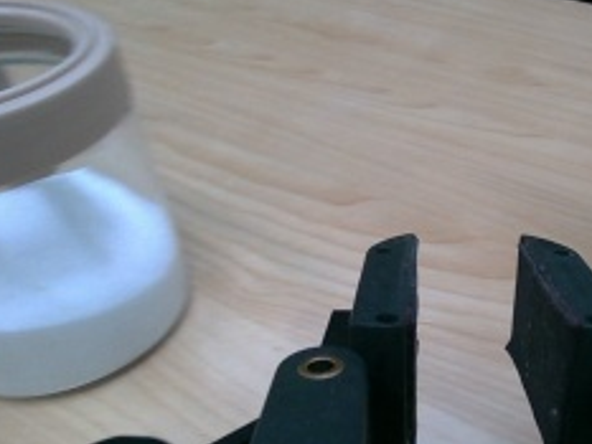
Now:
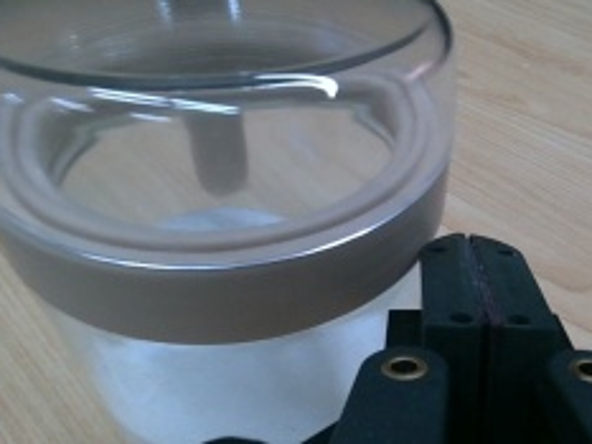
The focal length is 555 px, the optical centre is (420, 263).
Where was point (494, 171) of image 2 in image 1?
[286, 128]
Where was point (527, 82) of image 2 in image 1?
[326, 57]
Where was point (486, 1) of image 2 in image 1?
out of view
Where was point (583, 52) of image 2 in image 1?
[380, 26]
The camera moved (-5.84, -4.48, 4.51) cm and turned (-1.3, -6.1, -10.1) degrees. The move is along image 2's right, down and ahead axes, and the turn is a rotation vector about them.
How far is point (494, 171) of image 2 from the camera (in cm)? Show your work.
Same point in image 1: (286, 128)
Lens distortion: small
With the camera's turn undone = (286, 128) rotated by (1.3, 6.1, 10.1) degrees = (373, 101)
Parallax in x = 373 - 494 = -121 px
Pixels from centre = 373 - 420 = -47 px
Depth = (focal length * move right - pixels from centre * move ahead) / parallax = (555 * (-5.84) - (-47) * 4.51) / (-121) = (-3241.2 - (-211.97)) / (-121) = -3029.23 / (-121) = 25.0 cm
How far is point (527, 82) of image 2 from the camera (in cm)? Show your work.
Same point in image 1: (326, 57)
Lens distortion: small
With the camera's turn undone = (326, 57) rotated by (1.3, 6.1, 10.1) degrees = (424, 36)
Parallax in x = 424 - 527 = -103 px
Pixels from centre = 424 - 420 = 4 px
Depth = (focal length * move right - pixels from centre * move ahead) / parallax = (555 * (-5.84) - 4 * 4.51) / (-103) = (-3241.2 - 18.04) / (-103) = -3259.24 / (-103) = 31.6 cm
